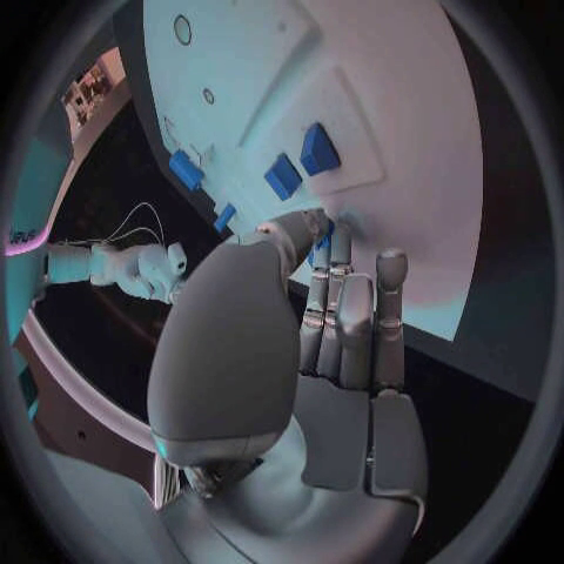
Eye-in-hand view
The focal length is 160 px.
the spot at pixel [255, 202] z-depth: 0.19 m
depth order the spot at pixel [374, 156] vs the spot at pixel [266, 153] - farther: The spot at pixel [266, 153]
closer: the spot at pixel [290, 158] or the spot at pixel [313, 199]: The spot at pixel [290, 158]
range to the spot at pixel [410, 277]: 0.11 m
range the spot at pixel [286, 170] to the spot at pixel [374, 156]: 0.06 m
